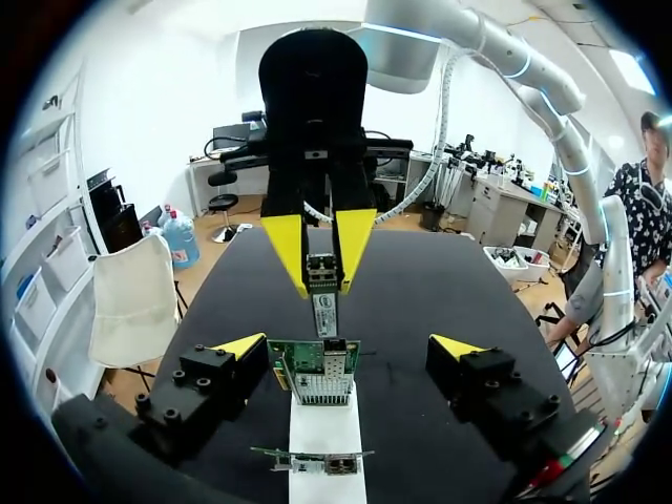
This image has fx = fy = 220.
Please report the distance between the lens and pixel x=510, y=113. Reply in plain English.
I'd estimate 2019 mm.

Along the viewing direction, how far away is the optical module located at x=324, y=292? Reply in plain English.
Looks like 135 mm.

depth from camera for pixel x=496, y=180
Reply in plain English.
It's about 1610 mm away.

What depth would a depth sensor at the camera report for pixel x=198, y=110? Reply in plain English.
1821 mm.

